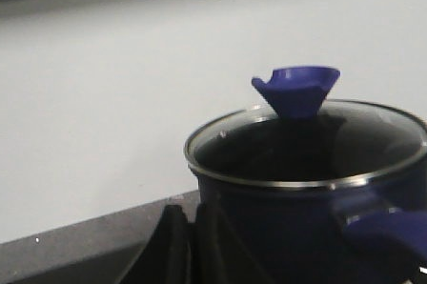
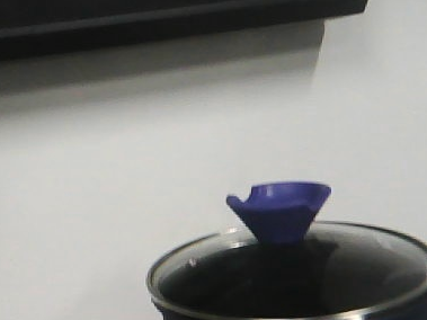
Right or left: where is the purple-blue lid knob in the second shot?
right
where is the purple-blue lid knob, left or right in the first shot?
right
